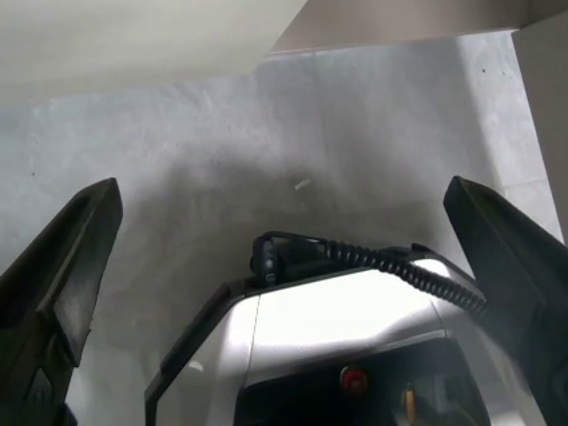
- depth at the spot at [496, 138]: 31 in
- depth reading for the spot at [237, 136]: 26 in
- measured depth of the spot at [182, 293]: 27 in
- closer to camera (the spot at [134, 167] vs the spot at [402, 202]): the spot at [134, 167]
